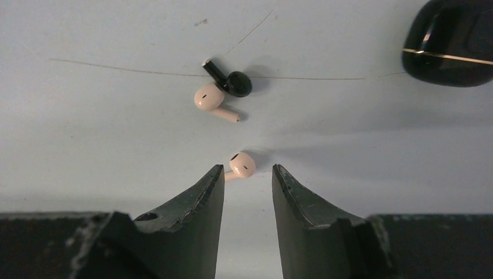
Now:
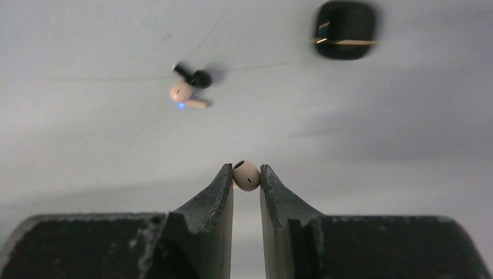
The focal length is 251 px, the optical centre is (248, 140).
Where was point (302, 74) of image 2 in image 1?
[374, 96]
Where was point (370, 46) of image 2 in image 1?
[488, 71]
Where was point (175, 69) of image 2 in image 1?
[206, 66]
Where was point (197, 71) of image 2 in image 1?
[233, 72]
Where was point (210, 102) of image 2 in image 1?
[245, 115]
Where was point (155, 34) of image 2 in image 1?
[187, 17]
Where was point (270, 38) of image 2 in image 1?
[339, 42]
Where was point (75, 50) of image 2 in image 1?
[86, 26]
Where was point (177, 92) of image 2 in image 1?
[203, 97]
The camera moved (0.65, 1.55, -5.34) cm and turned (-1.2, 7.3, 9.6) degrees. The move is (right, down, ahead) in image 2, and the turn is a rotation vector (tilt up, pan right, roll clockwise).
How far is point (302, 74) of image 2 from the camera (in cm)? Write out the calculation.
Same point in image 1: (374, 96)
Lens distortion: small
With the camera's turn undone = (374, 96) rotated by (1.2, -7.3, -9.6) degrees = (328, 76)
Disparity in x = 328 - 302 = 26 px
Pixels from centre = 328 - 248 = 80 px
Depth = (focal length * move right - pixels from centre * move ahead) / disparity = (251 * 0.65 - 80 * (-5.34)) / 26 = (163.15 - (-427.2)) / 26 = 590.35 / 26 = 22.7 cm
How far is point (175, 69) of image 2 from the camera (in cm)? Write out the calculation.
Same point in image 1: (206, 66)
Lens distortion: small
With the camera's turn undone = (206, 66) rotated by (1.2, -7.3, -9.6) degrees = (159, 69)
Disparity in x = 159 - 175 = -16 px
Pixels from centre = 159 - 248 = -89 px
Depth = (focal length * move right - pixels from centre * move ahead) / disparity = (251 * 0.65 - (-89) * (-5.34)) / (-16) = (163.15 - 475.26) / (-16) = -312.11 / (-16) = 19.5 cm
